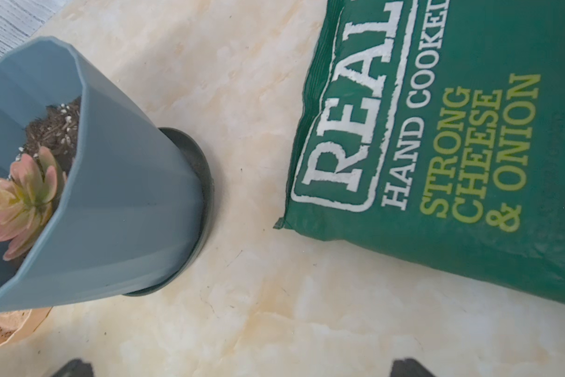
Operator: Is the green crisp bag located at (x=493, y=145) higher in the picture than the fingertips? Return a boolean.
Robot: True.
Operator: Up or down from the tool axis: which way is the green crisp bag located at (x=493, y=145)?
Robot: To aim directly at the green crisp bag located at (x=493, y=145), the end effector must shift, in its own frame, up.
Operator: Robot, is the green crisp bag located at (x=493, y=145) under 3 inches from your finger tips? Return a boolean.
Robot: false
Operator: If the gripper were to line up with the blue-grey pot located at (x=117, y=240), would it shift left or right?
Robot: From the hand's current position, the blue-grey pot is to the left.
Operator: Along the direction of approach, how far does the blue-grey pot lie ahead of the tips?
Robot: Along where the gripper points, the separation between its tips and the blue-grey pot is 2.6 inches.
